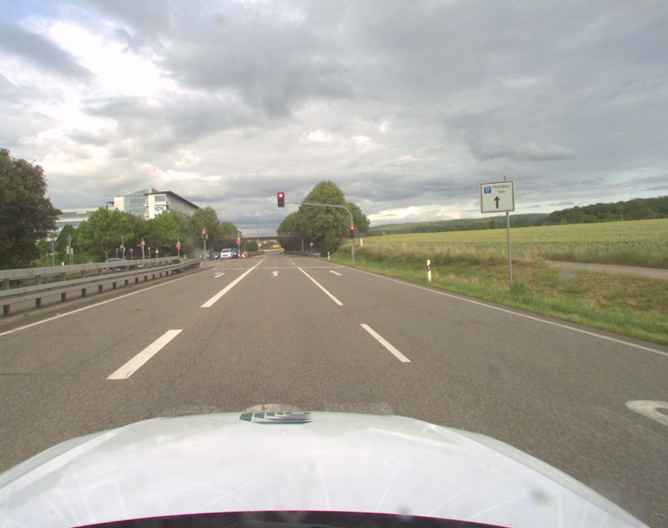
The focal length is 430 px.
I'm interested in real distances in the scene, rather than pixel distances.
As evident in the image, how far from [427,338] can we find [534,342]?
1.55 metres

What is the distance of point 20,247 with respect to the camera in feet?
91.4

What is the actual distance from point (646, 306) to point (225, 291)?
39.0ft

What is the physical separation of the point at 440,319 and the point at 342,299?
13.4ft

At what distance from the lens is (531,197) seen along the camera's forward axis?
14.6m

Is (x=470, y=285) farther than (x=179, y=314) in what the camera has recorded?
Yes

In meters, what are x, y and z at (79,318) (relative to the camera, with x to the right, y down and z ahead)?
(-5.94, 1.25, 9.38)

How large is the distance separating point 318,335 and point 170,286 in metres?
12.6

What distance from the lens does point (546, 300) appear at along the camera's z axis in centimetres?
1275

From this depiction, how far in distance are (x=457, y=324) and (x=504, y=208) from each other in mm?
7396

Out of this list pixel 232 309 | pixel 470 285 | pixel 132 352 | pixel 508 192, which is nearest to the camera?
pixel 132 352

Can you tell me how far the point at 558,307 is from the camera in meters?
11.6

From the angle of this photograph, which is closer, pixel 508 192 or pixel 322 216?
pixel 508 192

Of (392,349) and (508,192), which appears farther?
(508,192)

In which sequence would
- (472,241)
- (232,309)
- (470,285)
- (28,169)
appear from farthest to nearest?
1. (472,241)
2. (28,169)
3. (470,285)
4. (232,309)

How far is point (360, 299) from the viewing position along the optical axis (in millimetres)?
13082

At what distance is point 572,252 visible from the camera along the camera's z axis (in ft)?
76.9

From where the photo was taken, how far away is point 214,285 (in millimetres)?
18468

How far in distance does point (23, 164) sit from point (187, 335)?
29.3 metres

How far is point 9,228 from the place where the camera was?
26.1 meters

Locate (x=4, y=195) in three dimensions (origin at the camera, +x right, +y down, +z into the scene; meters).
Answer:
(-20.94, -4.24, 24.64)

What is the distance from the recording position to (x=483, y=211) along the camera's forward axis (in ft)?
49.7

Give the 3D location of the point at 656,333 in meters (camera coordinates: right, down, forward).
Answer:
(5.13, 1.09, 8.00)
